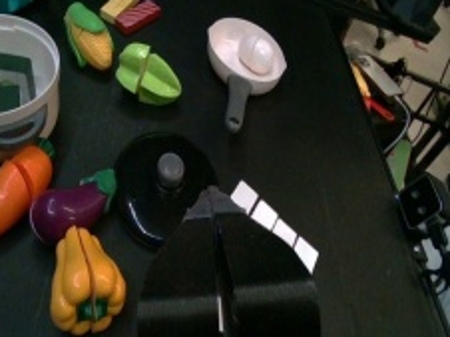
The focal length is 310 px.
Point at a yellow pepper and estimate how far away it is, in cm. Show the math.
Location: (78, 280)
Opposite edges: (52, 277), (125, 286)
Size in the image = √((125 - 52)² + (286 - 277)²) = 74 px
True size ≈ 5.2 cm
Depth = focal length · true size / size in the image = 310 · 5.2 / 74 = 21.8 cm
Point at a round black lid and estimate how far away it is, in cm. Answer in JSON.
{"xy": [162, 186], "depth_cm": 29.9}
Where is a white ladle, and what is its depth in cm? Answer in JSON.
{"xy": [243, 50], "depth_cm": 43.9}
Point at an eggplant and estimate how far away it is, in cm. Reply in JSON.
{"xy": [72, 206], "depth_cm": 25.3}
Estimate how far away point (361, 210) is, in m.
0.37
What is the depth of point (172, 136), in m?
0.35
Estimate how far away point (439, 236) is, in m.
0.34
